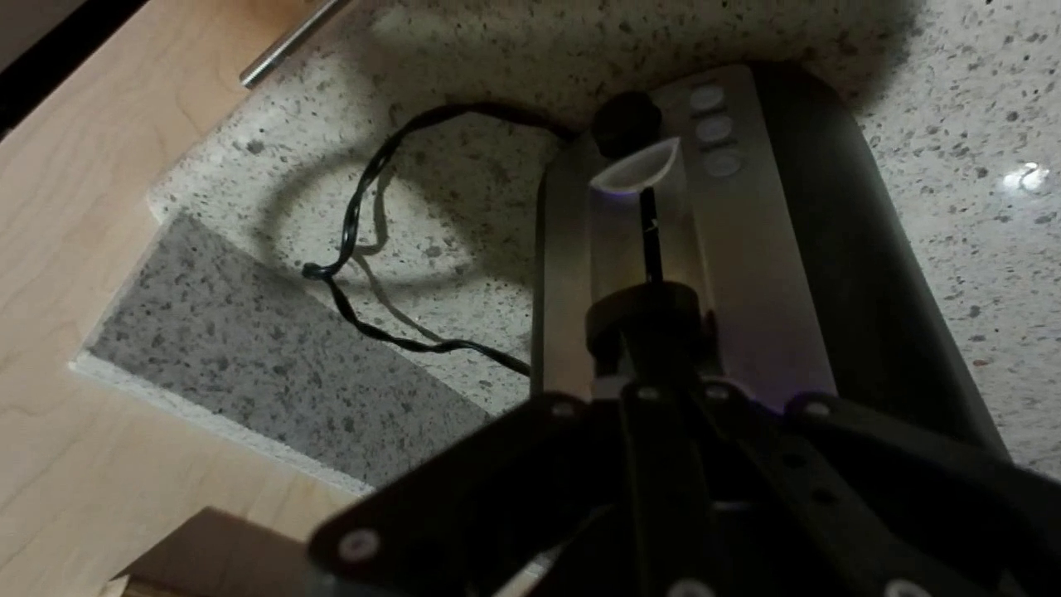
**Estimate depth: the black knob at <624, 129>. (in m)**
The camera is separated from the black knob at <624, 129> by 0.245 m.

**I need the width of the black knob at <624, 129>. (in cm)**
The breadth of the black knob at <624, 129> is about 2.8 cm.

